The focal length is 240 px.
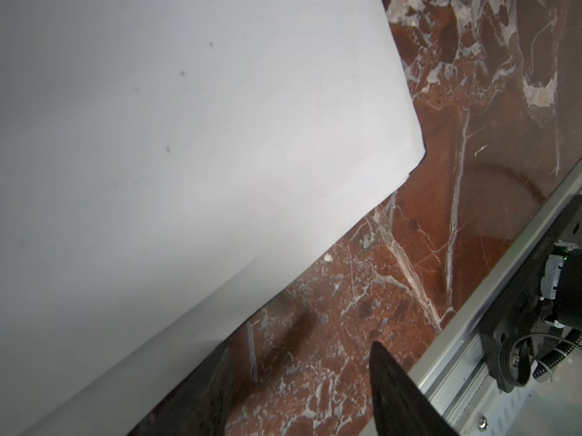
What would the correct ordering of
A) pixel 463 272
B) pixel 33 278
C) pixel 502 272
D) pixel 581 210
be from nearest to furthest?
pixel 33 278 < pixel 463 272 < pixel 502 272 < pixel 581 210

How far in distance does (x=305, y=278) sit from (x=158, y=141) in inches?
2.93

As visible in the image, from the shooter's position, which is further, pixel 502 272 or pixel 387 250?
pixel 502 272

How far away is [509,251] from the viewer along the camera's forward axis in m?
0.193

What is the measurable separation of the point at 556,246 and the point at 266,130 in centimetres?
26.4

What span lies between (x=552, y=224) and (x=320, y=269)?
249mm

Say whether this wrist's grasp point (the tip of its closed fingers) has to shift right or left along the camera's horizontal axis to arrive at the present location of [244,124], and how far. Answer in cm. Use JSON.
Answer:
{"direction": "left", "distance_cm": 1.9}

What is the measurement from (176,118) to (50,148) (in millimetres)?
31

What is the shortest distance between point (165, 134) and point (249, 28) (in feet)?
0.156

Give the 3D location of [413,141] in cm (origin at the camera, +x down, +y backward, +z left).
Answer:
(-3.9, -13.3, -6.8)

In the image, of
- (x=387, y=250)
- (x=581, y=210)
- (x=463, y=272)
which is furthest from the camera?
(x=581, y=210)

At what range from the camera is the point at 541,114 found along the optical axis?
0.201 metres

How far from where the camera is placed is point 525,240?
0.202 metres

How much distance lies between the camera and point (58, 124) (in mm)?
64

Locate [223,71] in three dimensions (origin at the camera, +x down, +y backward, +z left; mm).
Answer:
(-47, -85, 23)

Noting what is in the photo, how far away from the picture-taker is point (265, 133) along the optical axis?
0.311 feet

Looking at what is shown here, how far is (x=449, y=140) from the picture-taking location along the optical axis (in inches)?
5.84

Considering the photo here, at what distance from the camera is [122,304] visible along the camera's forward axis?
0.240ft

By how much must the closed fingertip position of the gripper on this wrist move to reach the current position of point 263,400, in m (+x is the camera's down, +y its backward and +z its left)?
(0.023, -0.012, 0.014)

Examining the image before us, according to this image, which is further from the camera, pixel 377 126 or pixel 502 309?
pixel 502 309

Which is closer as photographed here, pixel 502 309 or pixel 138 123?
pixel 138 123

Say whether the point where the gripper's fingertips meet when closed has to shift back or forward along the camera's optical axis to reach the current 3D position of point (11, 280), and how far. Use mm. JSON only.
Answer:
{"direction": "back", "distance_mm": 32}

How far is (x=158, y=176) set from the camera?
7.4 cm

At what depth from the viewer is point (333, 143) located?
11.0 cm

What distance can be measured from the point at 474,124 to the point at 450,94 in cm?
3.1

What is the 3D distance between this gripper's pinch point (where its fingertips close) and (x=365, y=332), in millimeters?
51

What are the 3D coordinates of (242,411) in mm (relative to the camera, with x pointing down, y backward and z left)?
(75, -102, 20)
